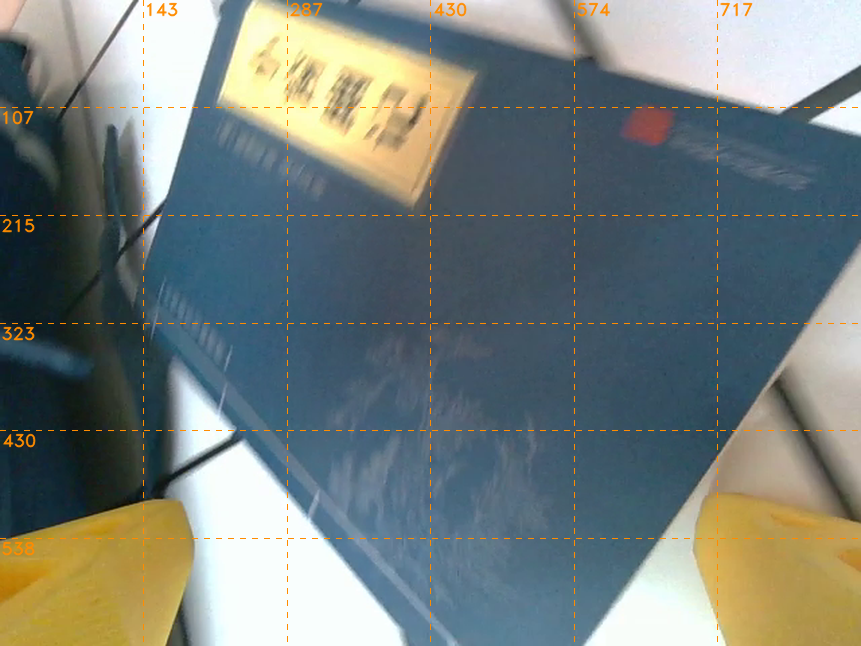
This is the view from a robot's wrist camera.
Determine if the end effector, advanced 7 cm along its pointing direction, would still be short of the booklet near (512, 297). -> no
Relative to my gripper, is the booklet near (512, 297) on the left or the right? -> With respect to the fingers, the booklet near (512, 297) is located on the right.
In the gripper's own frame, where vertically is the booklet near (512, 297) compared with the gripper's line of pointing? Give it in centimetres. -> The vertical component of the booklet near (512, 297)'s offset from the gripper axis, in the wrist image, is 3.0 cm up.
